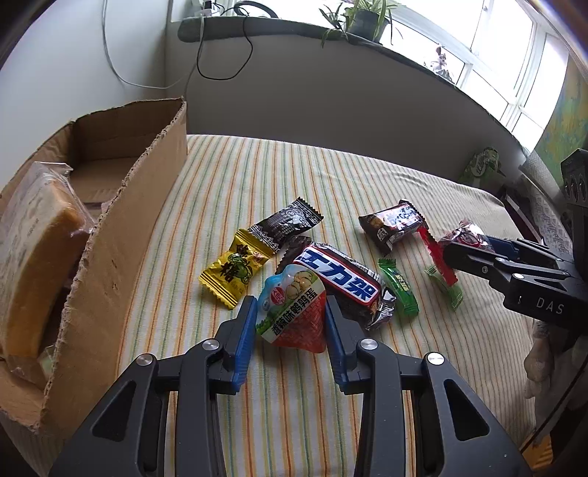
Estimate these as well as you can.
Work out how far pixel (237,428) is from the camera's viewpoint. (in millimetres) 81 millimetres
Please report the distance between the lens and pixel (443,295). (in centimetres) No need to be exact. 16 centimetres
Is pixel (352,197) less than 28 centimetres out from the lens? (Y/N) Y
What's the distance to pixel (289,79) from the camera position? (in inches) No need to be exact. 19 inches
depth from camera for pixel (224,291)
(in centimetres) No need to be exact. 13 centimetres
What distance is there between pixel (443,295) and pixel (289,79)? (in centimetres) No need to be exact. 59 centimetres
